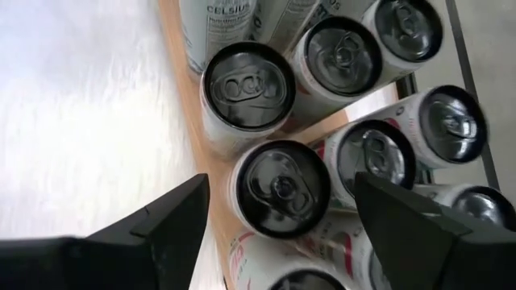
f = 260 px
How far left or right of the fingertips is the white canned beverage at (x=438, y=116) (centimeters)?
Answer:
right by 11.1
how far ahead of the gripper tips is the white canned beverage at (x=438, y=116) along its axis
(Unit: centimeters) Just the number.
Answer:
7.4
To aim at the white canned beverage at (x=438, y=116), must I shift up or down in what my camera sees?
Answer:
up
